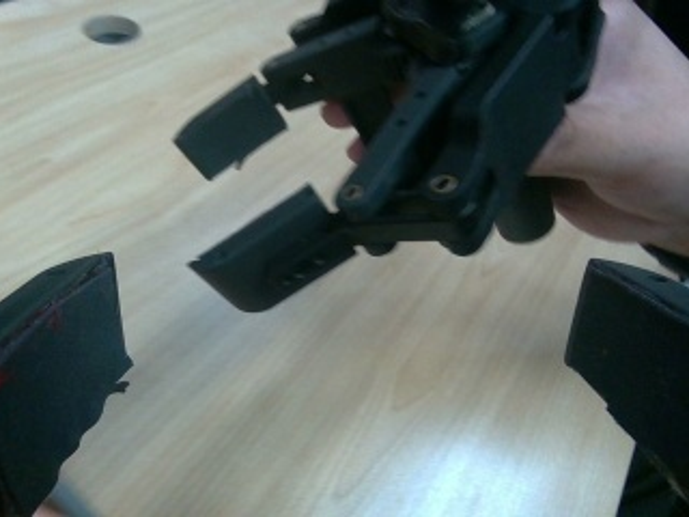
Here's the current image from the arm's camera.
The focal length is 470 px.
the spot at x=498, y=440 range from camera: 27.3 centimeters
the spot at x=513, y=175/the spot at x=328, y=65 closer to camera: the spot at x=513, y=175
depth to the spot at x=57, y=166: 30.3 centimeters
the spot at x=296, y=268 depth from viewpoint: 12.8 centimeters
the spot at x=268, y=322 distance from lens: 27.8 centimeters
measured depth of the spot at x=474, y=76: 12.7 centimeters
